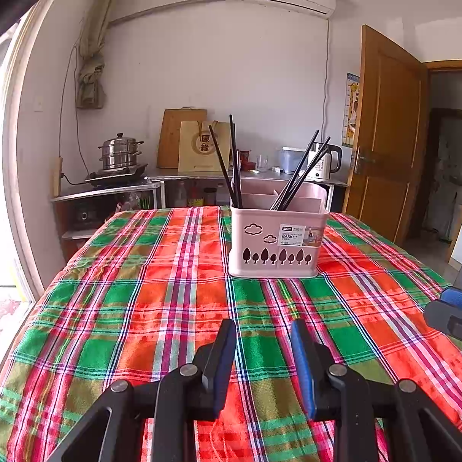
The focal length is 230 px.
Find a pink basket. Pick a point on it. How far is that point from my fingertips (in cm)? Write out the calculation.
Where the fingertips would meet: at (264, 325), depth: about 13.1 cm
Pink basket: at (273, 243), depth: about 35.2 cm
Ahead = object depth - fingertip depth = 35.2 - 13.1 = 22.1 cm
Right of the fingertips: about 1.2 cm
Down from the fingertips: about -6.7 cm
Distance = sqrt(ahead^2 + right^2 + down^2) = sqrt(22.1^2 + 1.2^2 + (-6.7)^2) = 23.1 cm
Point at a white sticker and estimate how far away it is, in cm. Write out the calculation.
Pixel: (290, 234)
Opposite edges: (279, 234), (304, 237)
Span in pixels = sqrt((304 - 279)^2 + (237 - 234)^2) = 25 px
True span: about 3.9 cm
Depth = focal length * true span / span in pixels = 230 * 3.9 / 25 = 35.9 cm
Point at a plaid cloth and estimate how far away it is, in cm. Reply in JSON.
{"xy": [148, 291], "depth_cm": 30.4}
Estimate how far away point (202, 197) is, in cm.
153.5
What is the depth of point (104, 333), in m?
0.224
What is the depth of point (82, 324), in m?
0.227
